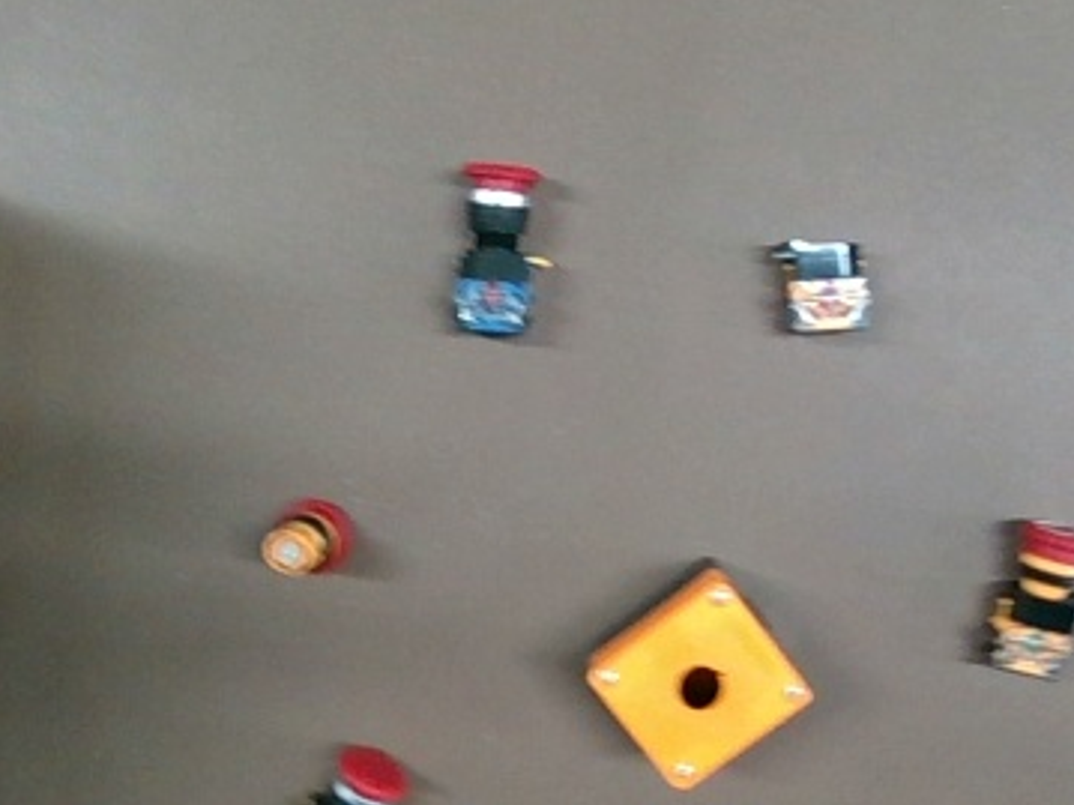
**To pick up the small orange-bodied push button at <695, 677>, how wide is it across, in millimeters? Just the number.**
82

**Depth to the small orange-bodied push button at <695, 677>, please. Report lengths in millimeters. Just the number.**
550

